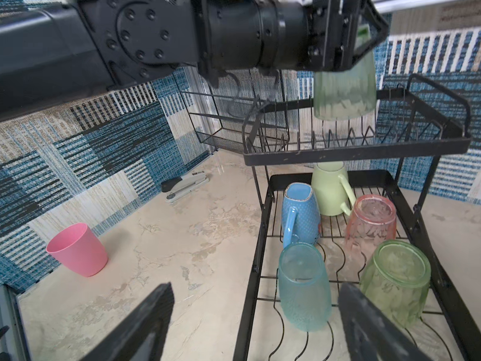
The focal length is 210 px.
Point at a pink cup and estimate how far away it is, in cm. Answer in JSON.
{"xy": [77, 249], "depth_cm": 45.1}
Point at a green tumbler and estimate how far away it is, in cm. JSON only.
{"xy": [397, 282], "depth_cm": 26.4}
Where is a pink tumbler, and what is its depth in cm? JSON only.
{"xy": [372, 221], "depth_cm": 33.8}
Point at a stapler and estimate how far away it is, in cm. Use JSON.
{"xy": [183, 186], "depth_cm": 67.9}
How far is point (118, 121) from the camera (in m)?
0.65
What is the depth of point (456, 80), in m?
0.40
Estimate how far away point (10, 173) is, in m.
0.50
